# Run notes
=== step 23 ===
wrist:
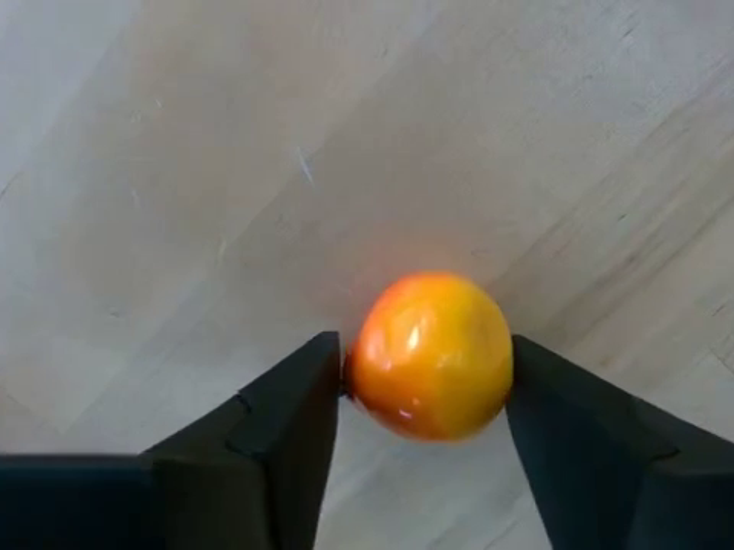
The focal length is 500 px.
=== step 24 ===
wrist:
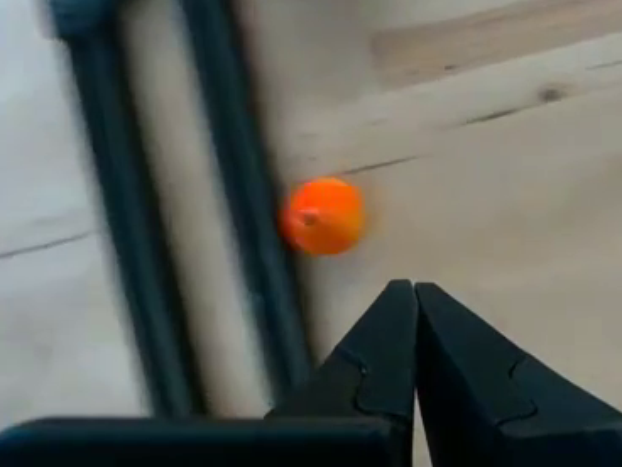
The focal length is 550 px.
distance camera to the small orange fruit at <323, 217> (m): 0.206
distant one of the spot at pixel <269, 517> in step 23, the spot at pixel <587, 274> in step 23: spot at pixel <587, 274> in step 23
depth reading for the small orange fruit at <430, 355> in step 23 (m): 0.083
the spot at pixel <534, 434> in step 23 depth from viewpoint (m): 0.087
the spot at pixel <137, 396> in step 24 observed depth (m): 0.260
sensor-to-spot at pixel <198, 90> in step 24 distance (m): 0.230
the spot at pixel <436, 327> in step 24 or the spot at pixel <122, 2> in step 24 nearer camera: spot at pixel <436, 327> in step 24
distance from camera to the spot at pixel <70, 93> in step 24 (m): 0.259
